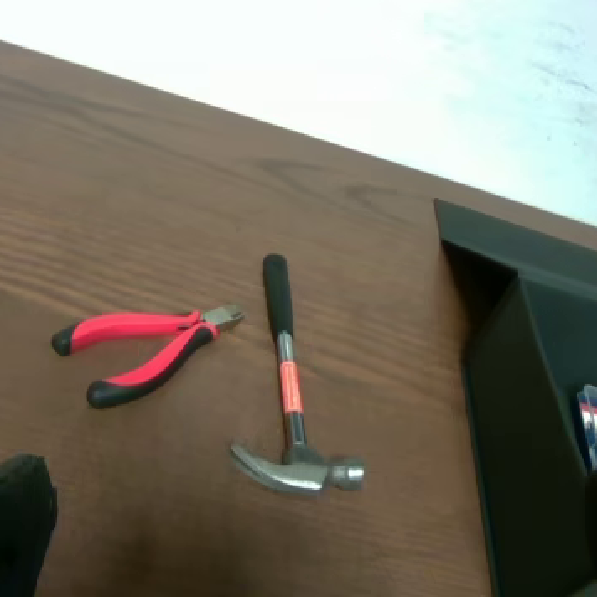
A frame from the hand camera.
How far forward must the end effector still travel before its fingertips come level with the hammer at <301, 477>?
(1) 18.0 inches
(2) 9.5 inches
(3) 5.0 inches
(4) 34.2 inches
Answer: 3
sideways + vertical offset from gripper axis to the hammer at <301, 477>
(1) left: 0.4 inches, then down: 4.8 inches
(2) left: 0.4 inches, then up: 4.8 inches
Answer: 1
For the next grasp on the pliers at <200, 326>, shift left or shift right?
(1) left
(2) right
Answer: 1
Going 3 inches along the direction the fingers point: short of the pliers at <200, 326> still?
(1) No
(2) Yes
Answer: 2
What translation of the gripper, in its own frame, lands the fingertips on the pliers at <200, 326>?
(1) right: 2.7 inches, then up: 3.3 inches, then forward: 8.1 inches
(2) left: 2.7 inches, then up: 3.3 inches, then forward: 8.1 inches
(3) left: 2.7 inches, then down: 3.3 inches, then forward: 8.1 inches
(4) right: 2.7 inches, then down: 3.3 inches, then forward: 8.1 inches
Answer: 3
